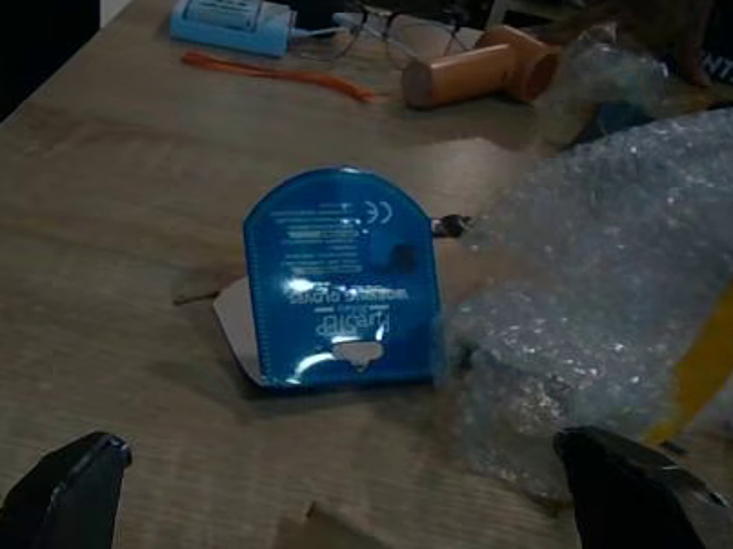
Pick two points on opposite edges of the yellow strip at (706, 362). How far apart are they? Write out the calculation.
Actual size ≈ 1.6 cm
Edges: (686, 350), (729, 377)
Size in pixels = √((729 − 686)² + (377 − 350)²) = 51 px
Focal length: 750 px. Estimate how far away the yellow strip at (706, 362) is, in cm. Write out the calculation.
Distance from the camera = focal length × actual size ÷ size in pixels = 750 × 1.6 ÷ 51 = 23.5 cm
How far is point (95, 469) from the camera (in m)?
0.09
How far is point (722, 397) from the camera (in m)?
0.25
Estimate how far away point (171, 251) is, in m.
0.31
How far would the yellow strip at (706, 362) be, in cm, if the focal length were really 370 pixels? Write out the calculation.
Distance from the camera = focal length × actual size ÷ size in pixels = 370 × 1.6 ÷ 51 = 11.6 cm
